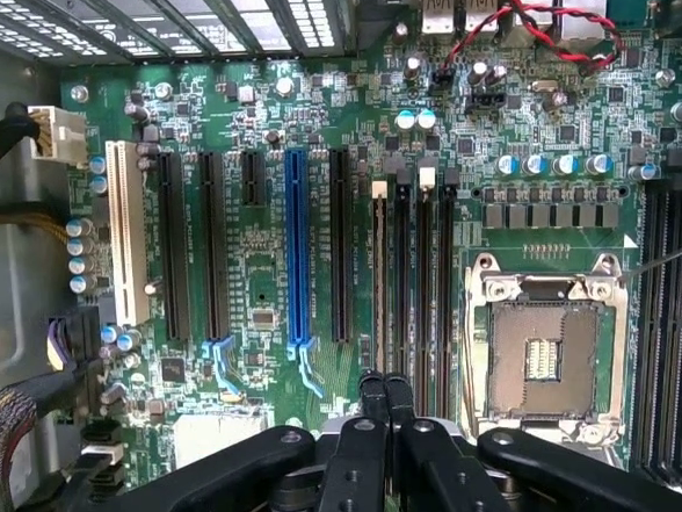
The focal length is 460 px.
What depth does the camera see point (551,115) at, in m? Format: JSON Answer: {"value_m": 0.206}
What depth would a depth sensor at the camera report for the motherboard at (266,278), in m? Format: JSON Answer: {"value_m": 0.224}
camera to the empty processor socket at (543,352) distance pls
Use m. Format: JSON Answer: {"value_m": 0.216}
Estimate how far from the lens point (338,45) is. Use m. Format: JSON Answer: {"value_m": 0.197}
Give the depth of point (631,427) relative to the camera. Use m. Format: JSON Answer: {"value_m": 0.218}
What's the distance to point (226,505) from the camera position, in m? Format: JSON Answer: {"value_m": 0.087}
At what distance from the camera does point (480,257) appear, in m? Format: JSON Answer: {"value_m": 0.213}
